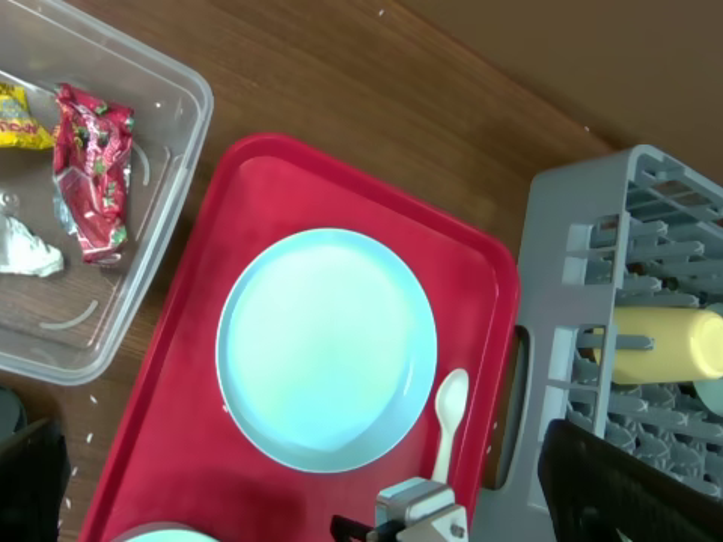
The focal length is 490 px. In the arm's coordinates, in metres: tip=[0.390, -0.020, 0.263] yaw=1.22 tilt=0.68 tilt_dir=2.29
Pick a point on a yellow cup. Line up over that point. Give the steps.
Yellow cup: at (669, 345)
Spot straight below the gripper: (165, 365)
Gap right in the picture ≈ 0.399 m
Gap up in the picture ≈ 0.015 m
Picture right, in the arm's axes = (cos(yaw), sin(yaw)) = (cos(1.22), sin(1.22)) = (0.344, 0.939)
Picture up, in the arm's axes = (-sin(yaw), cos(yaw)) = (-0.939, 0.344)
Move = gap right × picture right + gap up × picture up = 0.399 × (0.344, 0.939) + 0.015 × (-0.939, 0.344) = (0.123, 0.380) m
Goal = tip + move = (0.390, -0.020) + (0.123, 0.380) = (0.513, 0.360) m
Length of the move = √(0.123² + 0.380²) = 0.399 m
Lined up before the move (within 0.02 m)? 0.399 ≥ 0.02, so no
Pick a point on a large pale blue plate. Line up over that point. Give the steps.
Large pale blue plate: at (326, 350)
Spot straight below the gripper: (165, 365)
Gap right in the picture ≈ 0.124 m
Gap up in the picture ≈ 0.011 m
Picture right, in the arm's axes = (cos(yaw), sin(yaw)) = (cos(1.22), sin(1.22)) = (0.344, 0.939)
Picture up, in the arm's axes = (-sin(yaw), cos(yaw)) = (-0.939, 0.344)
Move = gap right × picture right + gap up × picture up = 0.124 × (0.344, 0.939) + 0.011 × (-0.939, 0.344) = (0.032, 0.120) m
Goal = tip + move = (0.390, -0.020) + (0.032, 0.120) = (0.422, 0.100) m
Length of the move = √(0.032² + 0.120²) = 0.124 m
Lined up before the move (within 0.02 m)? 0.124 ≥ 0.02, so no
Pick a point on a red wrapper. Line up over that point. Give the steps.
Red wrapper: at (94, 167)
Spot straight below the gripper: (165, 365)
Gap right in the picture ≈ -0.054 m
Gap up in the picture ≈ 0.134 m
Picture right, in the arm's axes = (cos(yaw), sin(yaw)) = (cos(1.22), sin(1.22)) = (0.344, 0.939)
Picture up, in the arm's axes = (-sin(yaw), cos(yaw)) = (-0.939, 0.344)
Move = gap right × picture right + gap up × picture up = -0.054 × (0.344, 0.939) + 0.134 × (-0.939, 0.344) = (-0.144, -0.005) m
Goal = tip + move = (0.390, -0.020) + (-0.144, -0.005) = (0.246, -0.025) m
Length of the move = √((-0.144)² + (-0.005)²) = 0.144 m
Lined up before the move (within 0.02 m)? 0.144 ≥ 0.02, so no
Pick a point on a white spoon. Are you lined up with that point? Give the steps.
White spoon: at (446, 422)
Spot straight below the gripper: (165, 365)
Gap right in the picture ≈ 0.235 m
Gap up in the picture ≈ -0.051 m
Picture right, in the arm's axes = (cos(yaw), sin(yaw)) = (cos(1.22), sin(1.22)) = (0.344, 0.939)
Picture up, in the arm's axes = (-sin(yaw), cos(yaw)) = (-0.939, 0.344)
Move = gap right × picture right + gap up × picture up = 0.235 × (0.344, 0.939) + (-0.051) × (-0.939, 0.344) = (0.129, 0.203) m
Goal = tip + move = (0.390, -0.020) + (0.129, 0.203) = (0.519, 0.183) m
Length of the move = √(0.129² + 0.203²) = 0.241 m
Lined up (within 0.02 m)? 0.241 ≥ 0.02, so no
